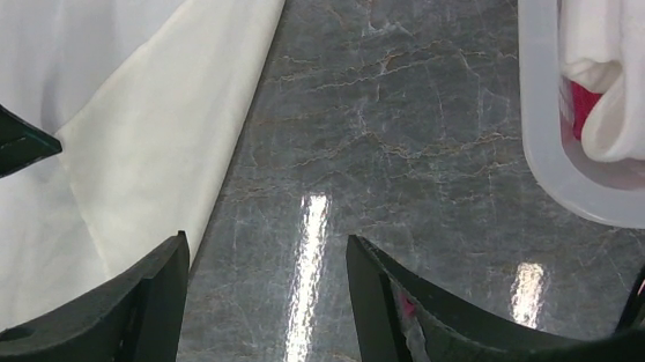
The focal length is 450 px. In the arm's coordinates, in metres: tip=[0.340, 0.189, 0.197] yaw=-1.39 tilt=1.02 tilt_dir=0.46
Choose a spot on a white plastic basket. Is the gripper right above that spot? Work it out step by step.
White plastic basket: pixel (605, 193)
Going straight down, the gripper lands at: (379, 234)
Offset right in the image ~ 0.111 m
Offset up in the image ~ 0.018 m
Image right, in the arm's axes = (cos(yaw), sin(yaw)) = (cos(-1.39), sin(-1.39)) = (0.180, -0.984)
Image up, in the arm's axes = (-sin(yaw), cos(yaw)) = (0.984, 0.180)
Move = offset right * image right + offset up * image up = 0.111 * (0.180, -0.984) + 0.018 * (0.984, 0.180) = (0.038, -0.106) m
Target = tip + move = (0.340, 0.189) + (0.038, -0.106) = (0.378, 0.083) m
Length of the move = sqrt(0.038**2 + (-0.106)**2) = 0.113 m
Lined up (within 0.02 m)? 0.113 >= 0.02, so no
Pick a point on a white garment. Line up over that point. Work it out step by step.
White garment: pixel (119, 23)
Going straight down, the gripper lands at: (379, 234)
Offset right in the image ~ -0.232 m
Offset up in the image ~ 0.197 m
Image right, in the arm's axes = (cos(yaw), sin(yaw)) = (cos(-1.39), sin(-1.39)) = (0.180, -0.984)
Image up, in the arm's axes = (-sin(yaw), cos(yaw)) = (0.984, 0.180)
Move = offset right * image right + offset up * image up = -0.232 * (0.180, -0.984) + 0.197 * (0.984, 0.180) = (0.152, 0.264) m
Target = tip + move = (0.340, 0.189) + (0.152, 0.264) = (0.492, 0.453) m
Length of the move = sqrt(0.152**2 + 0.264**2) = 0.305 m
Lined up to begin with (within 0.02 m)? 0.305 >= 0.02, so no
